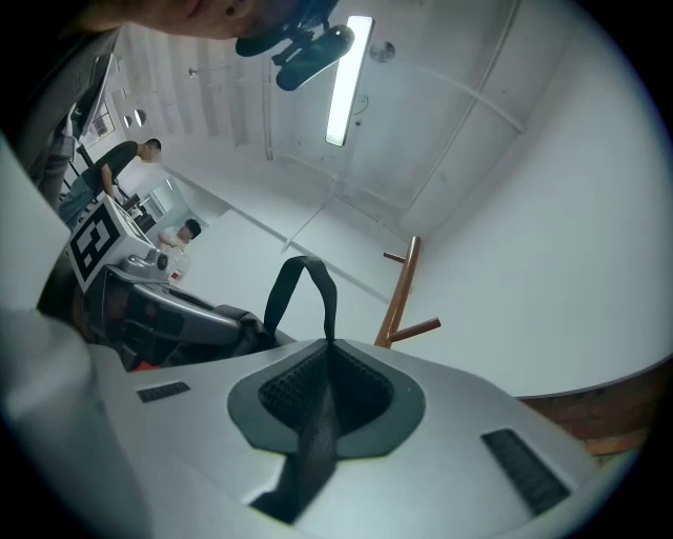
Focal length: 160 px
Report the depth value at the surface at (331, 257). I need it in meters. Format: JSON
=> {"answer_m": 1.69}
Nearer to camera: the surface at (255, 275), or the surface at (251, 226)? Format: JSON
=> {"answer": "surface at (255, 275)"}
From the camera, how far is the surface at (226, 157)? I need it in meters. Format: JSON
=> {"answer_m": 2.24}
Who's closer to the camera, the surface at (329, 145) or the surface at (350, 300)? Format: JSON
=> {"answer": "surface at (350, 300)"}
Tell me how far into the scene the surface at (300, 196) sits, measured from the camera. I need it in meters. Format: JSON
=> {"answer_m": 2.03}
